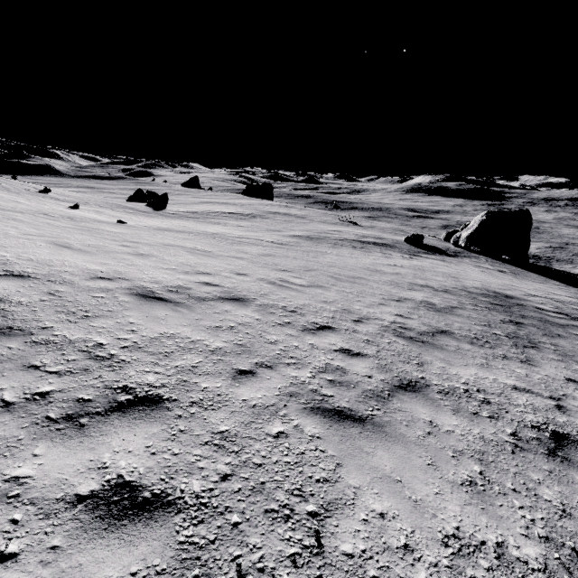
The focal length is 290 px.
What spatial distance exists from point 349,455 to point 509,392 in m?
4.34

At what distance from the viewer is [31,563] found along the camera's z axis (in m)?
1.67

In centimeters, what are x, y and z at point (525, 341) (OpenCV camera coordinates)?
(745, 167, 912)

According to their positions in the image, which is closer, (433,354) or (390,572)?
(390,572)

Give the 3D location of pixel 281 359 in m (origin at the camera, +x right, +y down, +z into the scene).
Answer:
(-0.12, 1.15, 4.67)

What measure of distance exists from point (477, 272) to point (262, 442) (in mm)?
25130

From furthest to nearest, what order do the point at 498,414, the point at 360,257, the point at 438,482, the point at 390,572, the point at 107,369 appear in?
the point at 360,257 > the point at 498,414 > the point at 107,369 > the point at 438,482 > the point at 390,572

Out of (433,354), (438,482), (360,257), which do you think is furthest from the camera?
(360,257)

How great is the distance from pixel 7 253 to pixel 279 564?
7603 mm

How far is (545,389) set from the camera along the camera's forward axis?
6.03 metres

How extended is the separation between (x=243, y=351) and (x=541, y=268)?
4070 cm

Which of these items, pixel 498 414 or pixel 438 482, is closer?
pixel 438 482

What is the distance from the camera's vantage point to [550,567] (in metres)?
2.50

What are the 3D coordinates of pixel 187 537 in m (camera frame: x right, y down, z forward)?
(-0.70, 1.71, 1.99)

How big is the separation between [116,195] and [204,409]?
83.8m

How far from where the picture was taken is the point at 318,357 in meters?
5.07

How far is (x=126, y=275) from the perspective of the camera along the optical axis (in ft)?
22.0

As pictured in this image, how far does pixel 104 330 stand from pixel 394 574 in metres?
4.25

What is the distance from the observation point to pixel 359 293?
10844 mm

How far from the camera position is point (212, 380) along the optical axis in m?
3.69

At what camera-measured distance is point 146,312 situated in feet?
16.6

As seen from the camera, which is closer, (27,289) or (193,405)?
(193,405)

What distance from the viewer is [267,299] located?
7516mm
